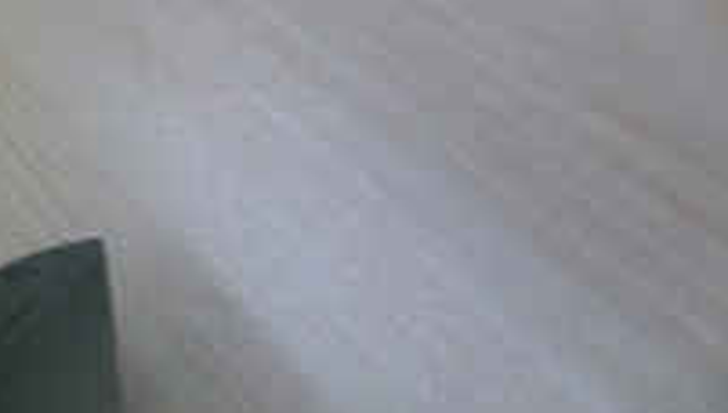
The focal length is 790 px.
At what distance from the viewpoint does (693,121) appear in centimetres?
11.6

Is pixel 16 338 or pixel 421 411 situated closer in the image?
pixel 16 338

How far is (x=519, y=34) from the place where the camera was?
0.126 m

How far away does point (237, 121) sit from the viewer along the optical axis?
0.121 m

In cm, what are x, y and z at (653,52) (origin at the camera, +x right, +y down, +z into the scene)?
(4.6, -2.4, 12.3)

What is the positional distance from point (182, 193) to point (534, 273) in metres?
0.051

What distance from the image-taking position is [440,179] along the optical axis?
114 mm

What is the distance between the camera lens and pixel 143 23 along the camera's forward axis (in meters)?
0.132

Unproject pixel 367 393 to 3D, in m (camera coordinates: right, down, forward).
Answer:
(0.001, 0.024, 0.100)

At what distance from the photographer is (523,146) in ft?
0.381

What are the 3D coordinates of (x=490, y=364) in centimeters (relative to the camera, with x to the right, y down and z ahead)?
(1.6, 2.0, 10.1)

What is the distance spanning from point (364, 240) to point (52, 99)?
0.055 m

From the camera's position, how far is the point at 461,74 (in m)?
0.123

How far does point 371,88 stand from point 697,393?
6.4 centimetres

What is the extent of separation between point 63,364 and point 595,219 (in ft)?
0.233

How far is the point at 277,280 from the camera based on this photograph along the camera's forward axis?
0.108m

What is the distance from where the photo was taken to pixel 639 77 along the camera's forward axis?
4.76 inches

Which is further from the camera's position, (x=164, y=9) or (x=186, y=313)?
(x=164, y=9)

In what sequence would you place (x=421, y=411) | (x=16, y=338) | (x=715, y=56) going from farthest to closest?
(x=715, y=56) → (x=421, y=411) → (x=16, y=338)

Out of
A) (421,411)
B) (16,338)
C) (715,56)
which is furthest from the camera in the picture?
(715,56)

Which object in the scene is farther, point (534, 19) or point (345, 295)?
point (534, 19)

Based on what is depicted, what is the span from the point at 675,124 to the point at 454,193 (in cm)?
3.5
